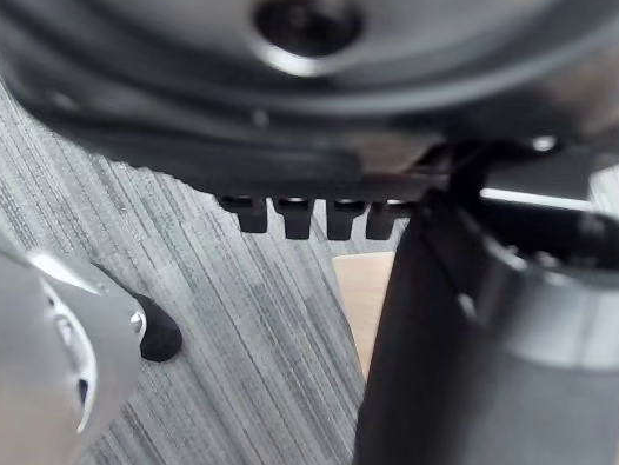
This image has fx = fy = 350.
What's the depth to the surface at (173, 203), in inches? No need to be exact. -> 22 in.
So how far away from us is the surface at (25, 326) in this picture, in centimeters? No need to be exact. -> 14 cm.
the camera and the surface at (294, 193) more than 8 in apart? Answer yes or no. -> No.
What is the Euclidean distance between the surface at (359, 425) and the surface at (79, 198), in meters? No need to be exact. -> 0.55 m.
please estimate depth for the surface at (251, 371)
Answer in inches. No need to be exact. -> 24 in.
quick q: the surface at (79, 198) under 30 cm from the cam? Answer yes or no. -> No.
